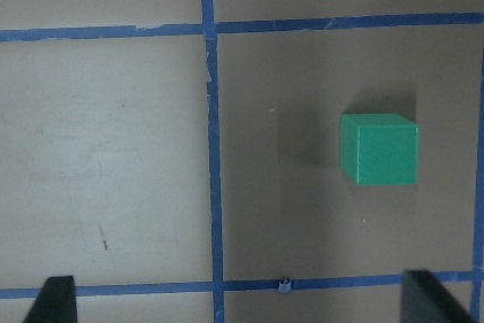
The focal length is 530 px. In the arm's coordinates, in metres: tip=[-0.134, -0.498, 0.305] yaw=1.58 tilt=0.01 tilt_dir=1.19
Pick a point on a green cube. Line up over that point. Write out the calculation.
Green cube: pixel (379, 143)
Going straight down, the gripper lands at: (207, 118)
Offset right in the image ≈ 0.136 m
Offset up in the image ≈ -0.015 m
Image right, in the arm's axes = (cos(yaw), sin(yaw)) = (cos(1.58), sin(1.58)) = (-0.009, 1.000)
Image up, in the arm's axes = (-sin(yaw), cos(yaw)) = (-1.000, -0.009)
Move = offset right × image right + offset up × image up = 0.136 × (-0.009, 1.000) + (-0.015) × (-1.000, -0.009) = (0.014, 0.136) m
Target = tip + move = (-0.134, -0.498) + (0.014, 0.136) = (-0.120, -0.362) m
Length of the move = √(0.014² + 0.136²) = 0.137 m
Lined up to begin with (within 0.02 m)? 0.137 ≥ 0.02, so no
